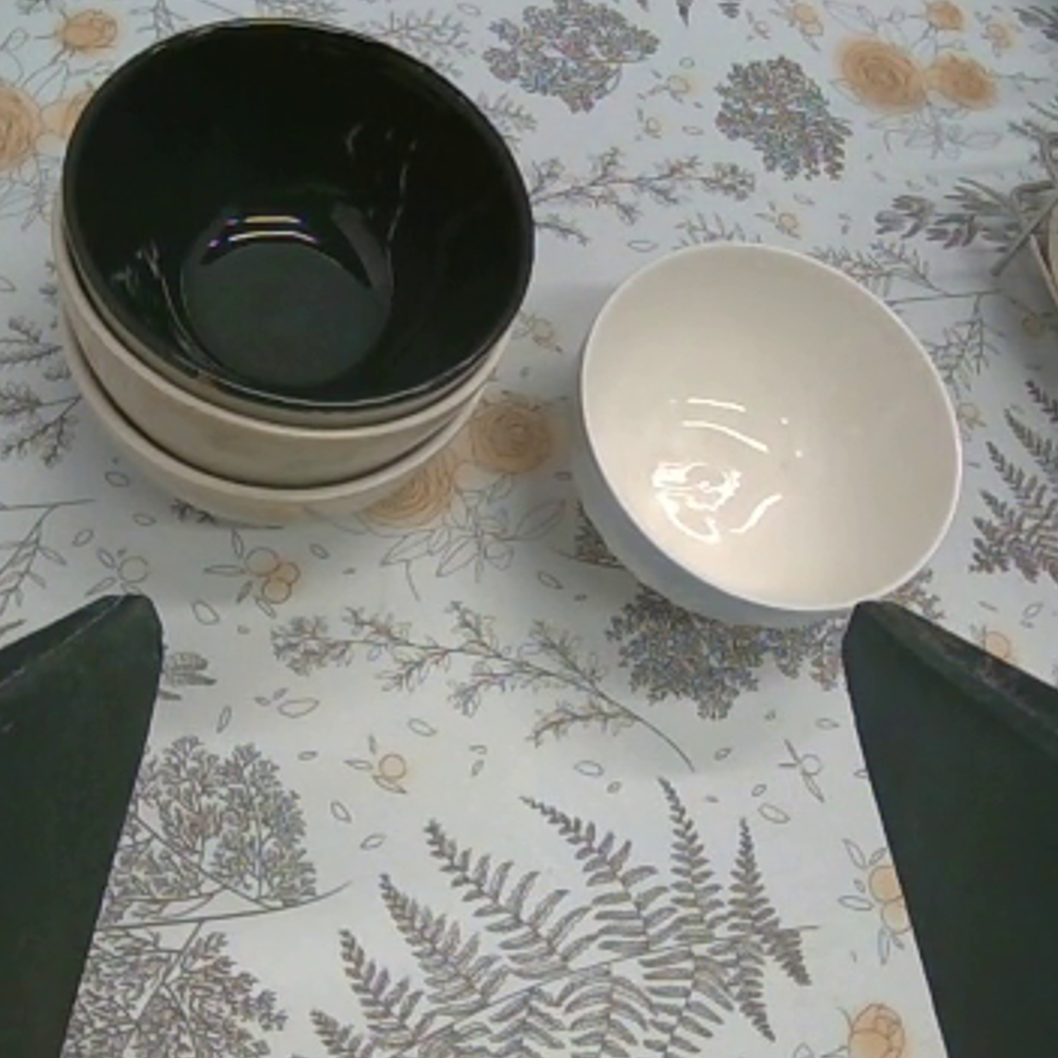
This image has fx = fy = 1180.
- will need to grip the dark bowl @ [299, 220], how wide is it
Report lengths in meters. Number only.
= 0.110
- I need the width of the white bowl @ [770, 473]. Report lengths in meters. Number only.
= 0.111
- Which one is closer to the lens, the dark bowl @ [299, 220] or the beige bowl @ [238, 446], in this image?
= beige bowl
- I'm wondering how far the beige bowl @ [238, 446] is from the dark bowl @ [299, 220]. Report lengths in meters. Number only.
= 0.082
